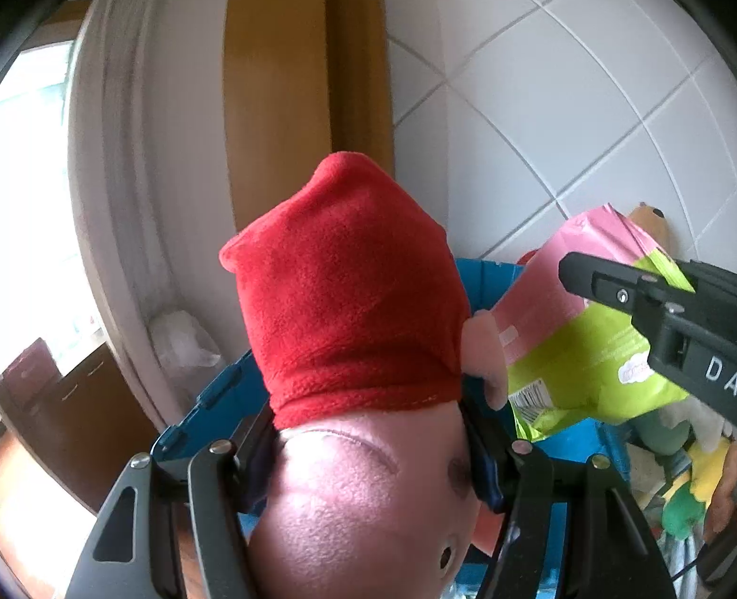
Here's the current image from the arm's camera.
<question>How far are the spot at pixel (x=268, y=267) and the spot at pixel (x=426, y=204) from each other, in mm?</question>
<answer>It comes to 695 mm.</answer>
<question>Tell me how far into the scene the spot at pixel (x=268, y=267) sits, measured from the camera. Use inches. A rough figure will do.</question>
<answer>Roughly 4 in.</answer>
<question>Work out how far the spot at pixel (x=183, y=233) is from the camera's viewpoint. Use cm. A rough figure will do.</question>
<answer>The depth is 98 cm.</answer>
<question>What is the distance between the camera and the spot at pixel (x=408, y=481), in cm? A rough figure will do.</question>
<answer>About 7 cm.</answer>
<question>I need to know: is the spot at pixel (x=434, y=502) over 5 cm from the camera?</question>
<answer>yes</answer>
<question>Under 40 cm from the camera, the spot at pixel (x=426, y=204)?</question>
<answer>no</answer>
